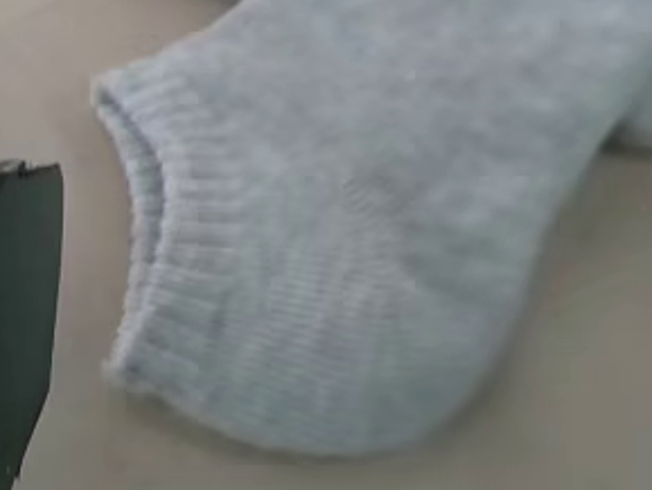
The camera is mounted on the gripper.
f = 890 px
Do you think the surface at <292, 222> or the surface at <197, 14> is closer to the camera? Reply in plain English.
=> That would be the surface at <292, 222>.
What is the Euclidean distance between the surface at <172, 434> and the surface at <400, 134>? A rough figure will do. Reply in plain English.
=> That's roughly 2 in.
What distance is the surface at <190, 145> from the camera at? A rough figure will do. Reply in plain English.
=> Its depth is about 5 in.
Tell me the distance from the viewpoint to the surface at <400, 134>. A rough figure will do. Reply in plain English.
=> The camera is 5 in from the surface at <400, 134>.
